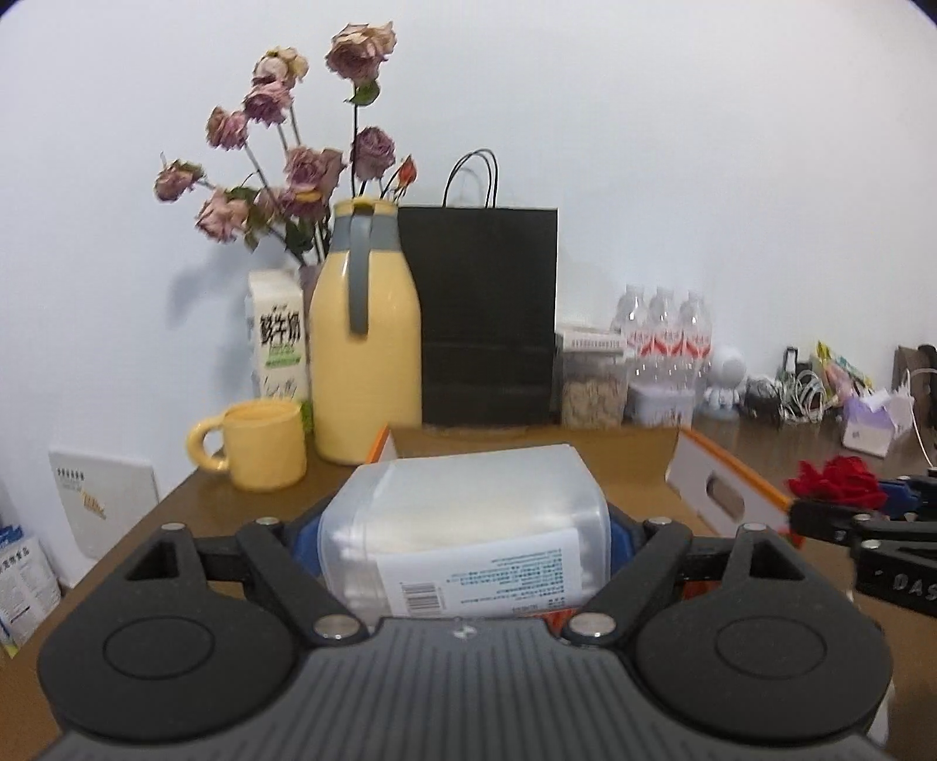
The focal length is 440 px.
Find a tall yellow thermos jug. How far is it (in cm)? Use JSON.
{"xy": [366, 305], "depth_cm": 44.3}
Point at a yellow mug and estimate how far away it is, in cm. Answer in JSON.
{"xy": [262, 432], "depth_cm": 41.9}
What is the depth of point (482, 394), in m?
0.641
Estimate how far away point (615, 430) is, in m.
0.449
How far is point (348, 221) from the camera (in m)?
0.457
